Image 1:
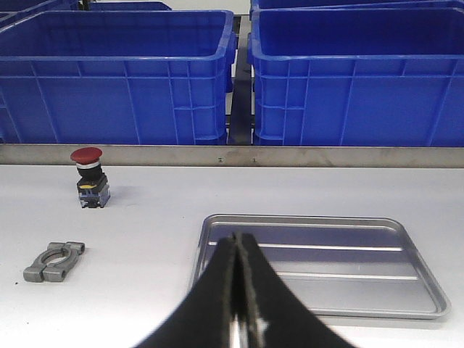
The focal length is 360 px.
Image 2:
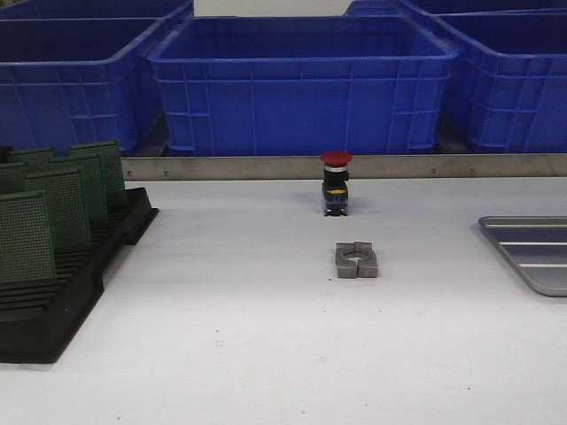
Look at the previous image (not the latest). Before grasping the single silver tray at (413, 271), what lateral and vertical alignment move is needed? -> Adjust 18.2 centimetres to the right and 15.8 centimetres down.
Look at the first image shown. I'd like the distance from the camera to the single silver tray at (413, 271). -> It's roughly 36.5 centimetres from the lens.
